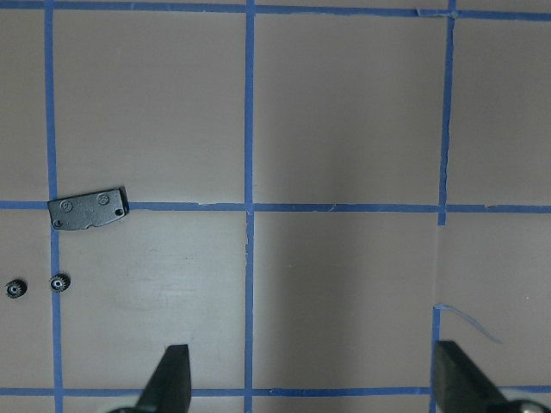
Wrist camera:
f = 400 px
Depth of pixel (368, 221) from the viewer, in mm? 501 mm
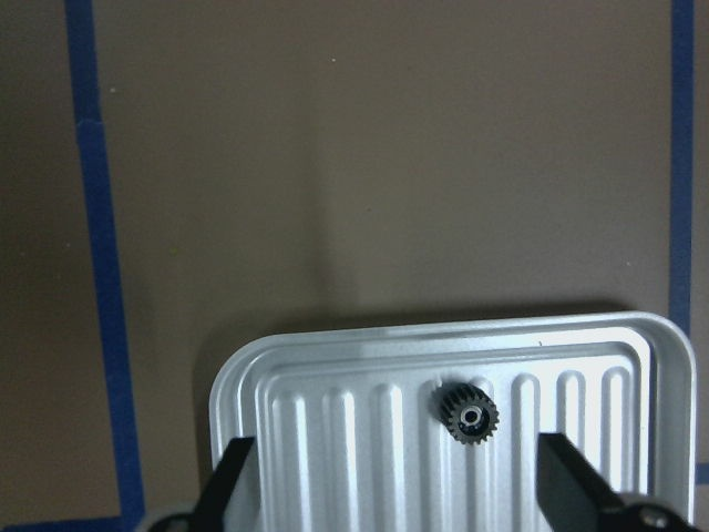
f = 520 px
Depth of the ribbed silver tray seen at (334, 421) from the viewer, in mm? 214 mm
